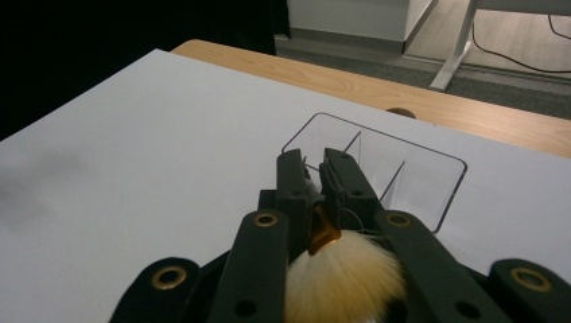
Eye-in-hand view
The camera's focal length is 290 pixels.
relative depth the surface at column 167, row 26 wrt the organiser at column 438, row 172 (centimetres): 80.0
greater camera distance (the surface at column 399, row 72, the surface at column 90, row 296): surface at column 399, row 72
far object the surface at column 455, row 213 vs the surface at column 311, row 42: surface at column 311, row 42
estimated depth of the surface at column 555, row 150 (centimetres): 35.1
